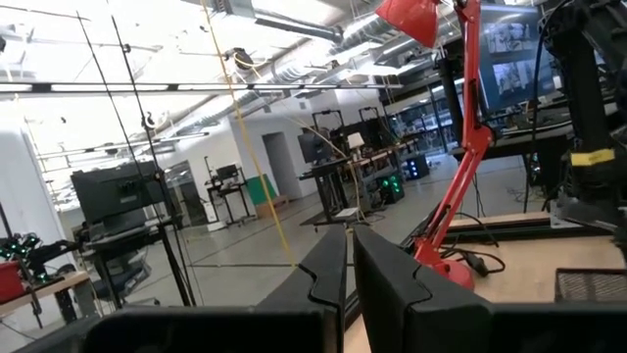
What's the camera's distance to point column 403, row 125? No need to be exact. Its depth is about 549 centimetres.
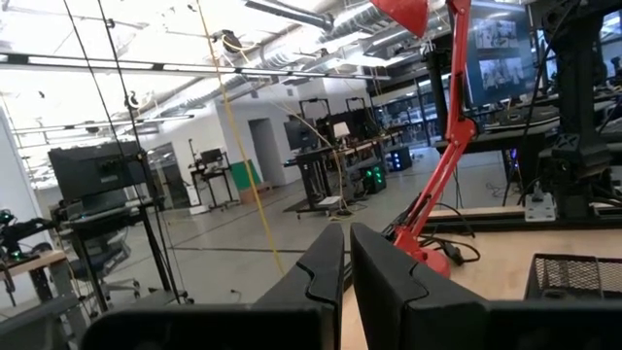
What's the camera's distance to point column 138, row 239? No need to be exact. Its depth is about 426 centimetres.
